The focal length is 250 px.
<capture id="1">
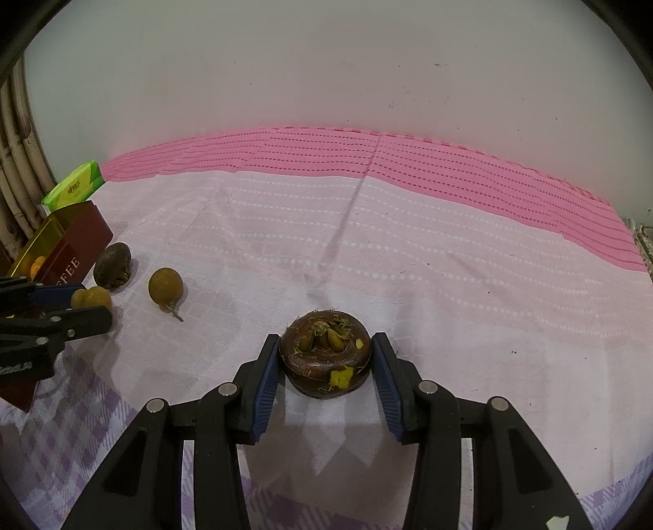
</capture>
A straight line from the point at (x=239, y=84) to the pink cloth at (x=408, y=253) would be 38.4 cm long.
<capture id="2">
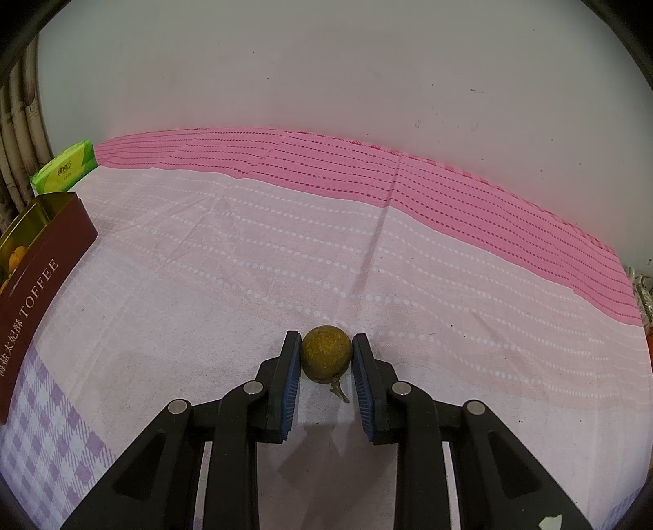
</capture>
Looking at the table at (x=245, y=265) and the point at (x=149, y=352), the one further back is the table at (x=245, y=265).
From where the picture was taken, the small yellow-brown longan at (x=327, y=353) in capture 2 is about 10.5 cm away.
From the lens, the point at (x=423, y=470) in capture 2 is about 4.0 cm away.
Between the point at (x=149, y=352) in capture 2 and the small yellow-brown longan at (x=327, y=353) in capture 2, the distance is 10.7 cm.
